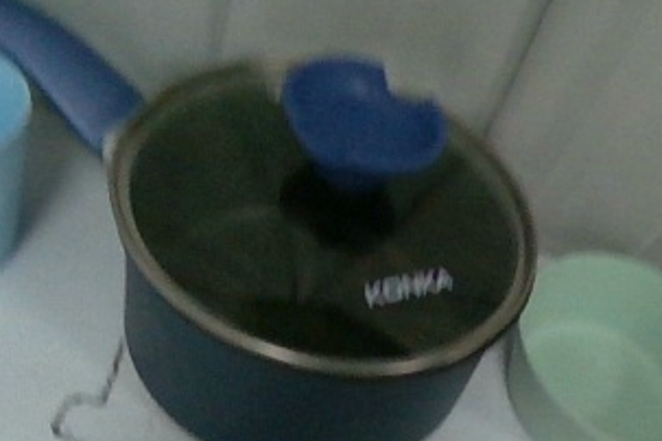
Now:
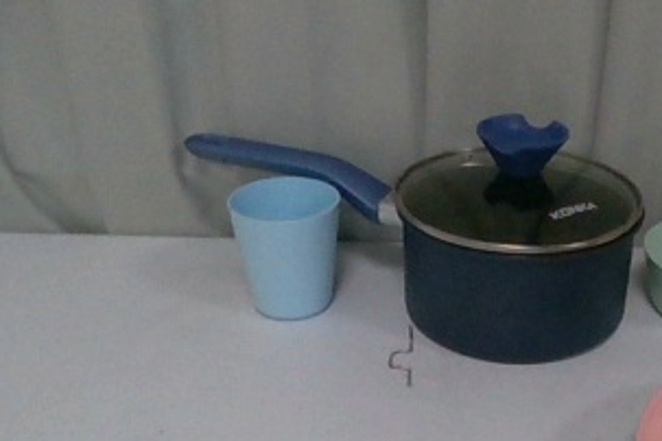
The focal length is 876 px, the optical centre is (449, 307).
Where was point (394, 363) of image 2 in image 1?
[63, 426]
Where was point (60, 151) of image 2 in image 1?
out of view
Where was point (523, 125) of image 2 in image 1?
[376, 88]
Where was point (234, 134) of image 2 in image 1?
out of view
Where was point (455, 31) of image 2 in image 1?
out of view
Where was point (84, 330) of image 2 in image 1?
out of view
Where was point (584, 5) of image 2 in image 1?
out of view
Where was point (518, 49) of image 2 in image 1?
out of view
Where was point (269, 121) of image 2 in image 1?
out of view
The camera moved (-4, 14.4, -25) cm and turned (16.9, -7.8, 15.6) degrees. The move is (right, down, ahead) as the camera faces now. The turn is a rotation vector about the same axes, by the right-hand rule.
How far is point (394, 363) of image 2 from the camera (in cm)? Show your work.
Same point in image 1: (63, 426)
Lens distortion: small
Corrected for the turn = (63, 426) rotated by (-16.9, 7.8, -15.6) degrees = (250, 786)
Disparity in y = 786 - 363 = 423 px
Pixels from centre = 786 - 307 = 479 px
Depth = (focal length · move down - pixels from centre · move ahead) / disparity = (876 · 14.4 - 479 · (-25)) / 423 = (12614.4 - (-11975)) / 423 = 24589.4 / 423 = 58.1 cm
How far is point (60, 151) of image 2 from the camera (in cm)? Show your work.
Same point in image 1: out of view, so can't triangulate
Depth by eye ≈ 67.2 cm
